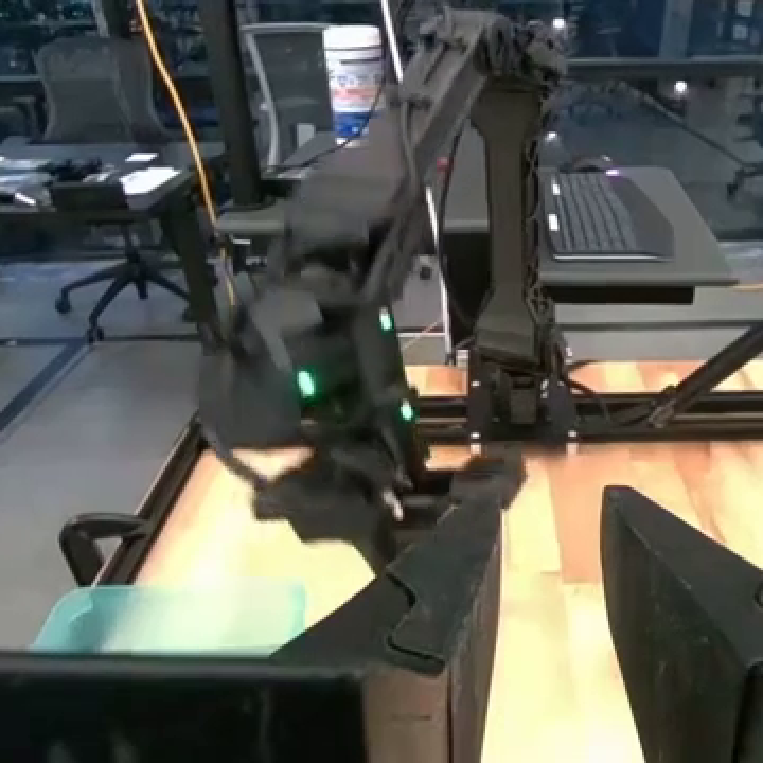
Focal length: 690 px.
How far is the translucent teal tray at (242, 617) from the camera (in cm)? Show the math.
Actual size ~ 18.5 cm
Edge pixels: (47, 617), (304, 617)
Size in pixels = 304 - 47 = 257 px
Distance from the camera = focal length * actual size / size in pixels = 690 * 18.5 / 257 = 49.7 cm
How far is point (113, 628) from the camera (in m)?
0.53
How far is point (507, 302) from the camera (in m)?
0.68
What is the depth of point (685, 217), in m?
1.23
